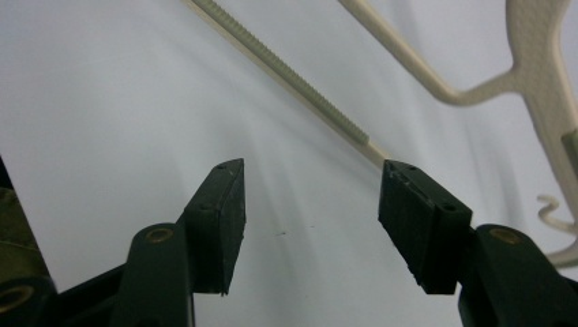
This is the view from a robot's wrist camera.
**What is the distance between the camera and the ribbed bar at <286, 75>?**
Around 17.0cm.

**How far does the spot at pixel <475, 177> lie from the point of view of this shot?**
Depth: 19.3cm.

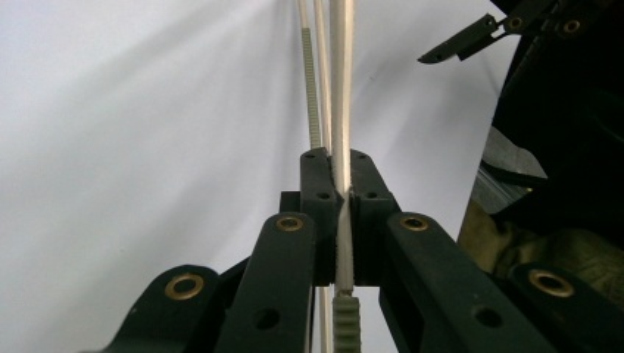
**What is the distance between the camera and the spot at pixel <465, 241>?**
Around 28.9cm.

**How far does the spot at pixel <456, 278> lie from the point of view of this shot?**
Depth: 5.8cm.

